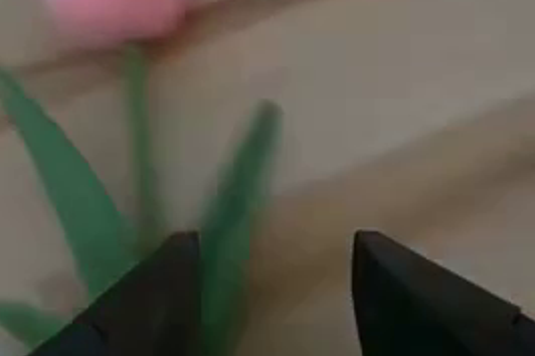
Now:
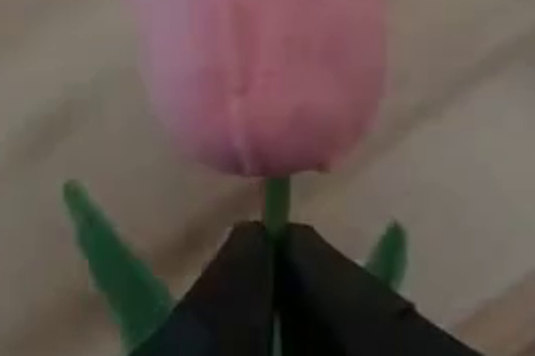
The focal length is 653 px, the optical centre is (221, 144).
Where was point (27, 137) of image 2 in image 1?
out of view
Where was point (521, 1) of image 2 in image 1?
out of view
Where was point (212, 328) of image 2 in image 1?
on the gripper
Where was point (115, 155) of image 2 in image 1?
out of view
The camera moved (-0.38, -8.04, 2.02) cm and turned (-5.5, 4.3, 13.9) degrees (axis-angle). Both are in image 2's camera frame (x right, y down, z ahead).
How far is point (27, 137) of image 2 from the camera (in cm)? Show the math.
Same point in image 1: out of view, so can't triangulate
Depth by eye ~ 15.3 cm
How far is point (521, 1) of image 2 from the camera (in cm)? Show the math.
Same point in image 1: out of view, so can't triangulate
Depth by eye ~ 14.9 cm
